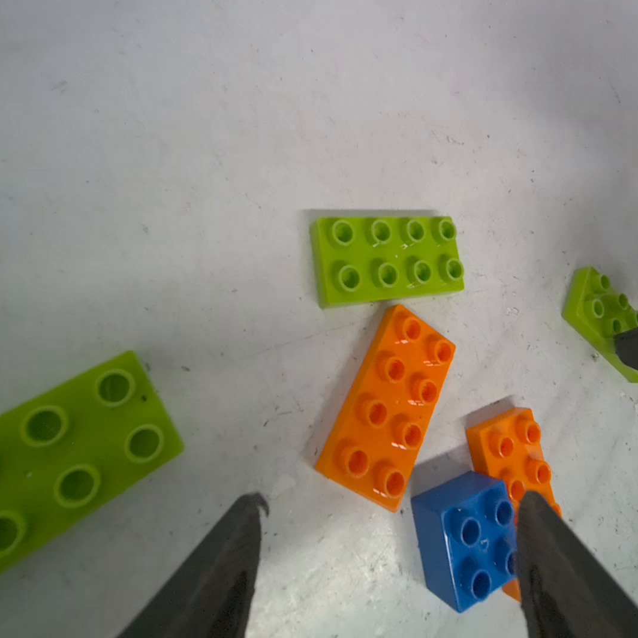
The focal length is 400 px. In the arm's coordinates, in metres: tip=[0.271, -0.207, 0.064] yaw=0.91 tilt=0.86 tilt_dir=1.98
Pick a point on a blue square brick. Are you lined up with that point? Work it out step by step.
Blue square brick: at (463, 514)
Spot straight below the gripper: (297, 472)
Error right in the image ≈ 0.052 m
Error up in the image ≈ -0.014 m
Image right, in the arm's axes = (cos(yaw), sin(yaw)) = (cos(0.91), sin(0.91)) = (0.614, 0.790)
Image up, in the arm's axes = (-sin(yaw), cos(yaw)) = (-0.790, 0.614)
Move = error right · image right + error up · image up = 0.052 · (0.614, 0.790) + (-0.014) · (-0.790, 0.614) = (0.043, 0.032) m
Goal = tip + move = (0.271, -0.207) + (0.043, 0.032) = (0.314, -0.175) m
Distance to move = √(0.043² + 0.032²) = 0.054 m
Lined up (within 0.02 m)? 0.054 ≥ 0.02, so no
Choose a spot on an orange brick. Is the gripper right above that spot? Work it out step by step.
Orange brick: at (375, 439)
Spot straight below the gripper: (297, 472)
Error right in the image ≈ 0.024 m
Error up in the image ≈ 0.010 m
Image right, in the arm's axes = (cos(yaw), sin(yaw)) = (cos(0.91), sin(0.91)) = (0.614, 0.790)
Image up, in the arm's axes = (-sin(yaw), cos(yaw)) = (-0.790, 0.614)
Move = error right · image right + error up · image up = 0.024 · (0.614, 0.790) + 0.010 · (-0.790, 0.614) = (0.007, 0.025) m
Goal = tip + move = (0.271, -0.207) + (0.007, 0.025) = (0.278, -0.182) m
Distance to move = √(0.007² + 0.025²) = 0.026 m
Lined up (within 0.02 m)? 0.026 ≥ 0.02, so no
